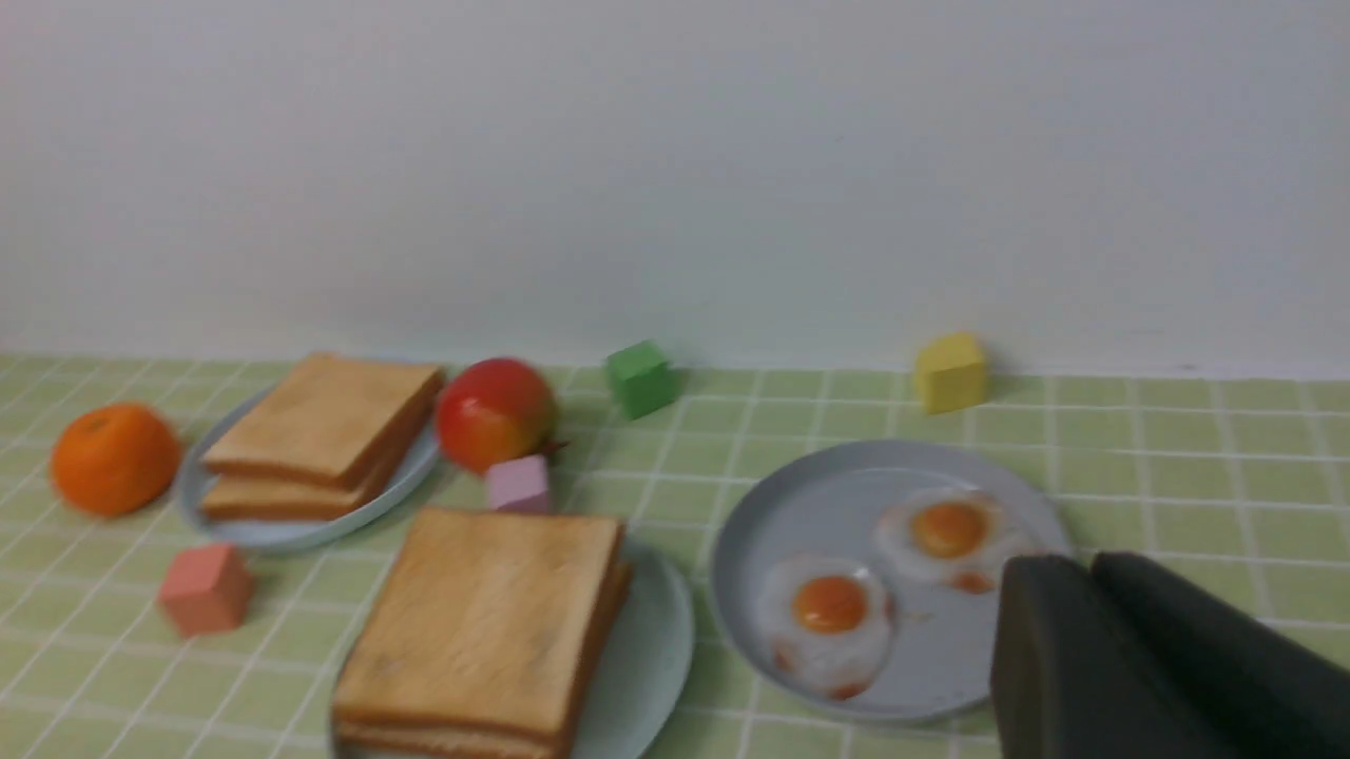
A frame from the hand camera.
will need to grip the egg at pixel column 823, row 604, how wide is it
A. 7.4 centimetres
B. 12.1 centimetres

A

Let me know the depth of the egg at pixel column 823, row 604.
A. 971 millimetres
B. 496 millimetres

B

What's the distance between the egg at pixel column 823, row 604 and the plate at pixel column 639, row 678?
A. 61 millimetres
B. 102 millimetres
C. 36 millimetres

B

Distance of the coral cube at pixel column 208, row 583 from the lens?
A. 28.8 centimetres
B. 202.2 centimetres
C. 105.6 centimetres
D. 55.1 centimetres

D

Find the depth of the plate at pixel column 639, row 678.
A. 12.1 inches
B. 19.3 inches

B

